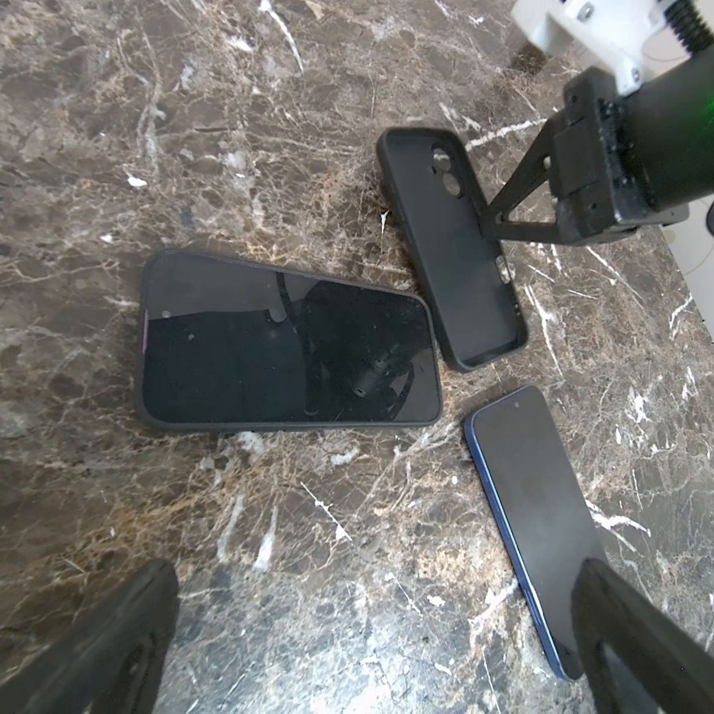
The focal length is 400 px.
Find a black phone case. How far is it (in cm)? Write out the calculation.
Pixel: (479, 321)
Endpoints: (412, 128), (492, 359)
Apparent size = sqrt((492 - 412)**2 + (359 - 128)**2) = 244 px
Actual size ~ 15.6 cm
Distance = focal length * actual size / apparent size = 400 * 15.6 / 244 = 25.6 cm
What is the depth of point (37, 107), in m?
0.172
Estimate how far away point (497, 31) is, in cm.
41.1
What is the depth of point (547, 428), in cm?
25.8
